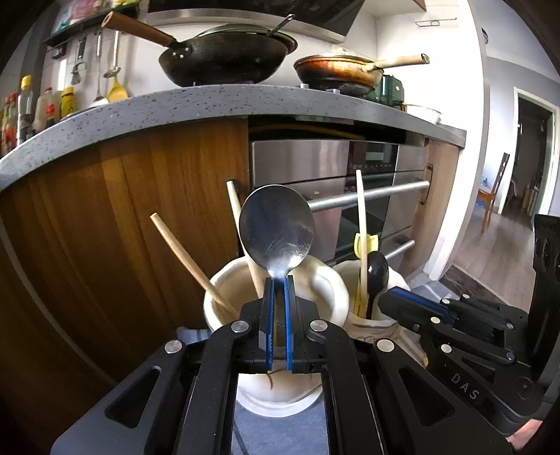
What's the camera's distance to the point at 409,341? Answer: 23 centimetres
What's the distance from my viewpoint to the point at 360,311? Answer: 19 centimetres
Measure the straight-line distance from the point at 214,397 to the point at 166,324. Answer: 41 centimetres
So how far away from us is the point at 214,397 in this picture? Answer: 4 centimetres
Work out how far the point at 409,341 is from the point at 137,97. Answer: 46 centimetres
